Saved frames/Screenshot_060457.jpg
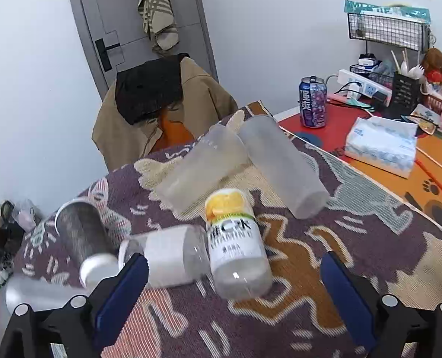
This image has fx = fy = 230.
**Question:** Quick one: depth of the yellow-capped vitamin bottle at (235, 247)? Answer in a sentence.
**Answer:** I'd estimate 22.1 centimeters.

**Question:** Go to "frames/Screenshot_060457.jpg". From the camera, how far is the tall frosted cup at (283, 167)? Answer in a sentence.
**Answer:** It's roughly 31.2 centimeters from the lens.

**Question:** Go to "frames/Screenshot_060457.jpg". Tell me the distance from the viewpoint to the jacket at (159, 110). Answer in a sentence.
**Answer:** The jacket at (159, 110) sits about 85.3 centimeters away.

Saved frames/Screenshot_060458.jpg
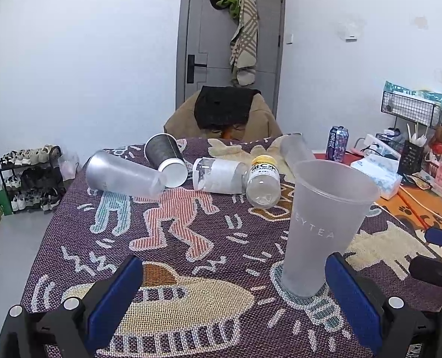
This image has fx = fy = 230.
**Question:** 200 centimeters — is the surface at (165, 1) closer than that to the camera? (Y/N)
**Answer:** Y

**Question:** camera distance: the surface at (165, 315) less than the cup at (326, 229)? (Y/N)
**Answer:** N

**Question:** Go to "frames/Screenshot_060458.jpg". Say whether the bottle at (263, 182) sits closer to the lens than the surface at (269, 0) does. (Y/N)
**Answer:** Y

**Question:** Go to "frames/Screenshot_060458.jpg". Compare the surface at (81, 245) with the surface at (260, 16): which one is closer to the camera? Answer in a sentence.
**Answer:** The surface at (81, 245) is the nearer one.

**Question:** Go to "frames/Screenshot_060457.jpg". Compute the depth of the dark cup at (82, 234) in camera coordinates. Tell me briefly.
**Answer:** About 27.1 centimeters from the camera.

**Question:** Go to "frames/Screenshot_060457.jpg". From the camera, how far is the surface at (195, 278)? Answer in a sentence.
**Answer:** The surface at (195, 278) sits about 25.8 centimeters away.

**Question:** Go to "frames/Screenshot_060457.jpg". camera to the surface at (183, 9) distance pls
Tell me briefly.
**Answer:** Looks like 129.2 centimeters.

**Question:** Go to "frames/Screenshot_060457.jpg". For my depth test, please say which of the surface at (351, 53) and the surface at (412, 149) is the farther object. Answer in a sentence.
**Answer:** The surface at (351, 53) is the more distant one.

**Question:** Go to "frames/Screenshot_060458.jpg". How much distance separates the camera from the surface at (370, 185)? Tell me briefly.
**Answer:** Maybe 18.9 centimeters.

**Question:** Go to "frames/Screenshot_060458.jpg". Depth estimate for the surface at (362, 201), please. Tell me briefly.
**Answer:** 15.8 centimeters or so.

